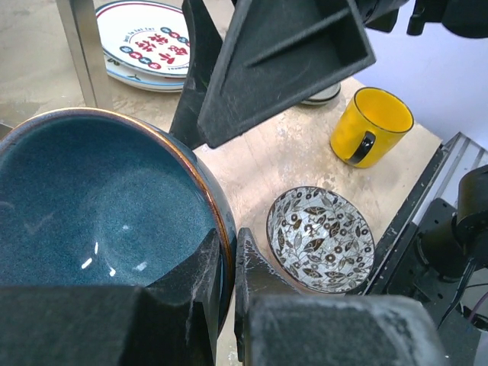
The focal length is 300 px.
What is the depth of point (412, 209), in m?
0.43
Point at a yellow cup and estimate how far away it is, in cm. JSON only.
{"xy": [382, 130], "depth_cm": 37.4}
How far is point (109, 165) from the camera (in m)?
0.17
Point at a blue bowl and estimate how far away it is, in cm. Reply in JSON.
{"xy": [109, 202], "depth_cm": 17.5}
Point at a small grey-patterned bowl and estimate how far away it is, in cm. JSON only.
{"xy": [319, 234], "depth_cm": 35.2}
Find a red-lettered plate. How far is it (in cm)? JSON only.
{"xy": [142, 33], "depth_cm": 46.2}
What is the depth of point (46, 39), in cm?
44.7
